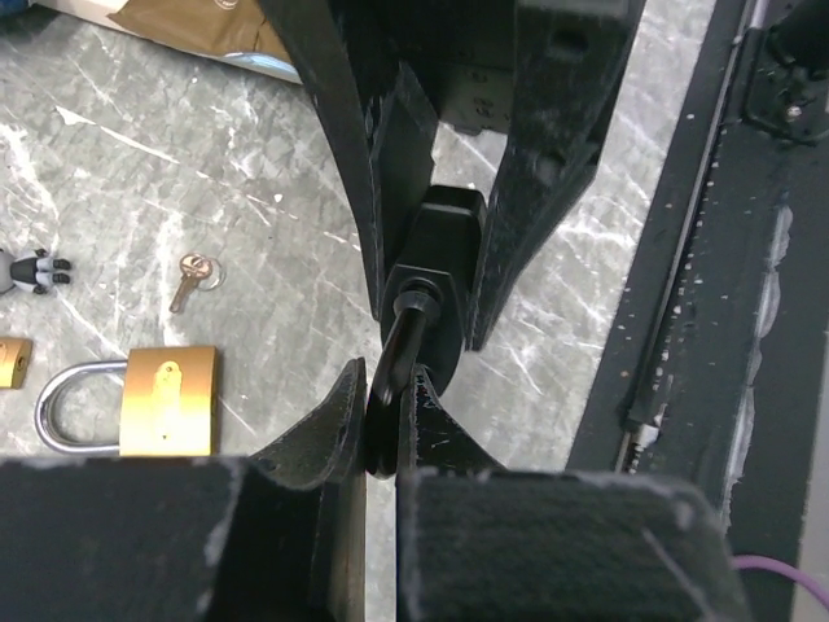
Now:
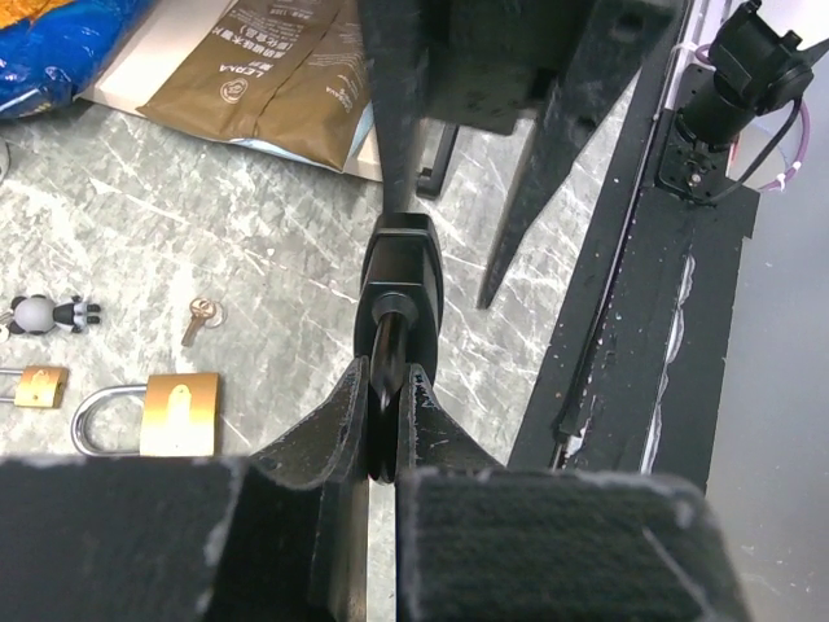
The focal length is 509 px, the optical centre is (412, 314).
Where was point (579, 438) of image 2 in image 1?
[654, 428]
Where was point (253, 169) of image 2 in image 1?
[255, 96]
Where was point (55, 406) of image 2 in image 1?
[15, 386]
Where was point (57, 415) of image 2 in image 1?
[19, 397]
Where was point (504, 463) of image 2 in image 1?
[564, 457]
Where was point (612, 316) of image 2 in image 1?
[690, 280]
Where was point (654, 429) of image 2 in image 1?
[745, 418]
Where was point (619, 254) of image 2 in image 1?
[696, 205]
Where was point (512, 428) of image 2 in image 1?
[573, 414]
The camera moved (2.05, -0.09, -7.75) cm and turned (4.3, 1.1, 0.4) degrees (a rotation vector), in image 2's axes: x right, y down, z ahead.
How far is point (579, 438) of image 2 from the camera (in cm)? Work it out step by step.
In image 1: (654, 428)
Lens distortion: small
Without the rotation = (654, 428) rotated by (-4.3, -1.1, -0.4) degrees = (648, 466)
Disparity in x = 648 - 579 = 69 px
Pixels from centre = 648 - 412 = 236 px
Depth = (focal length * move right - pixels from centre * move ahead) / disparity = (509 * 2.05 - 236 * (-7.75)) / 69 = (1043.45 - (-1829)) / 69 = 2872.45 / 69 = 41.6 cm
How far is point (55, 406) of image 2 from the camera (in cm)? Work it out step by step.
In image 1: (15, 386)
Lens distortion: small
Without the rotation = (15, 386) rotated by (-4.3, -1.1, -0.4) degrees = (-6, 430)
Disparity in x = -6 - 55 = -61 px
Pixels from centre = -6 - 412 = -418 px
Depth = (focal length * move right - pixels from centre * move ahead) / disparity = (509 * 2.05 - (-418) * (-7.75)) / (-61) = (1043.45 - 3239.5) / (-61) = -2196.05 / (-61) = 36.0 cm
